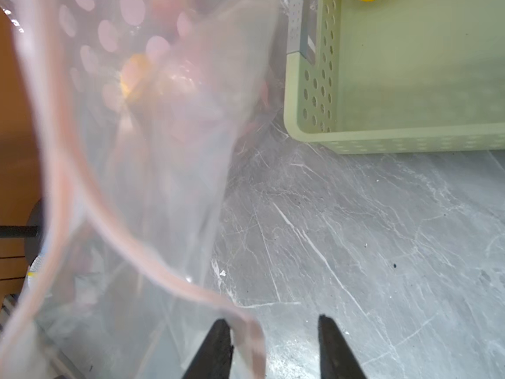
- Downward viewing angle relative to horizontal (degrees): 57
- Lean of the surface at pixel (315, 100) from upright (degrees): 5
